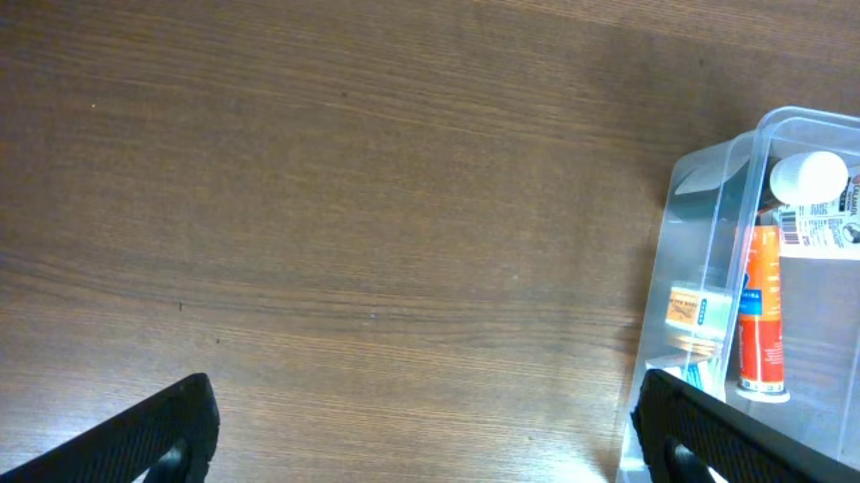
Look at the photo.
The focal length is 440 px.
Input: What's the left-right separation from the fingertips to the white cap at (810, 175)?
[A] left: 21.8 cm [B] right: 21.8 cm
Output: B
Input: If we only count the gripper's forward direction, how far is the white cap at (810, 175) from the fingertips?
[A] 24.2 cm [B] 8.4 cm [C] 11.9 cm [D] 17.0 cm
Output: D
